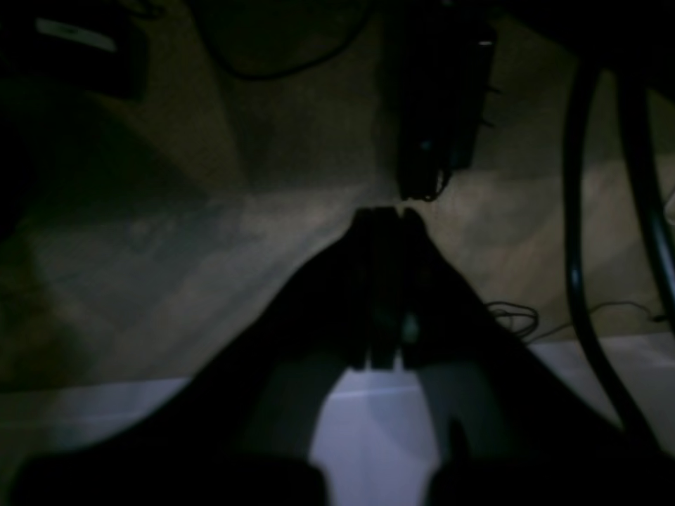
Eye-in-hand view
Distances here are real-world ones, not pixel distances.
Input: What's the as-the-crow-flies distance from pixel x=362, y=479 to pixel x=52, y=426?
Output: ~32.0 in
Input: How far apart are pixel x=122, y=267 and pixel x=508, y=214 in real space, point to point?
Output: ~31.0 in
Input: For this image, determine the depth of pixel x=52, y=426.
Output: ~41.5 in
